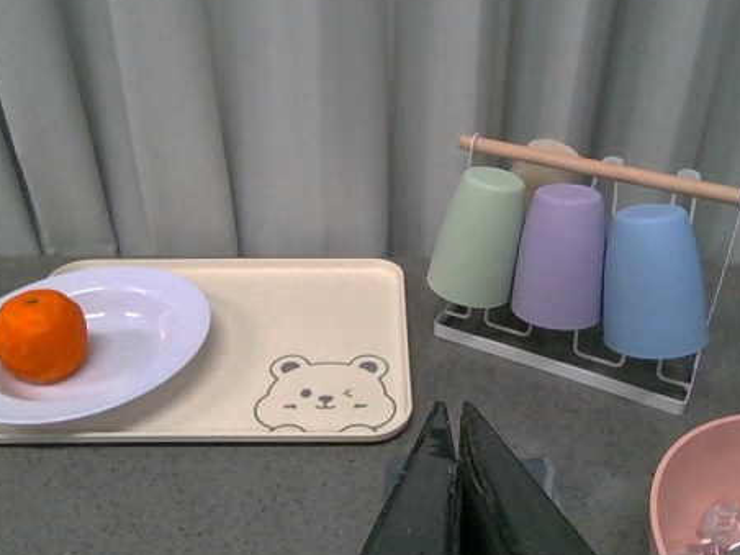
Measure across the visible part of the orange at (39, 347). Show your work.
Actual span ~ 7.9 cm
Opposite edges: (39, 288), (39, 382)
Apparent span = 382 - 288 = 94 px
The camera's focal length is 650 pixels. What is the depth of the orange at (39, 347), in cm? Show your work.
Depth = focal length * actual span / apparent span = 650 * 7.9 / 94 = 54.6 cm
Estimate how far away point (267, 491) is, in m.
0.47
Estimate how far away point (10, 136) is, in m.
0.71
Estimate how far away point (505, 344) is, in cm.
60.6
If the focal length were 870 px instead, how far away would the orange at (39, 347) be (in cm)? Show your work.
Depth = focal length * actual span / apparent span = 870 * 7.9 / 94 = 73.1 cm
